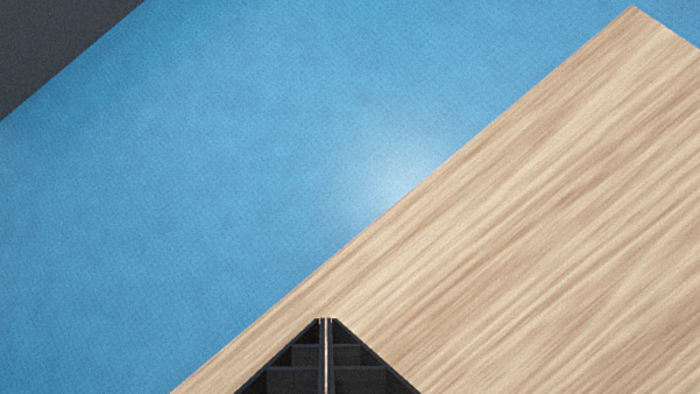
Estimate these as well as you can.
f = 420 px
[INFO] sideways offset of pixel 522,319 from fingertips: right by 81 mm
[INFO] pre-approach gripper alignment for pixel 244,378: left by 37 mm / down by 44 mm
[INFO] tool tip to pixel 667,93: 180 mm
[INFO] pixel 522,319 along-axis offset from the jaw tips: 34 mm
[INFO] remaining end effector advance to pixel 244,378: 50 mm
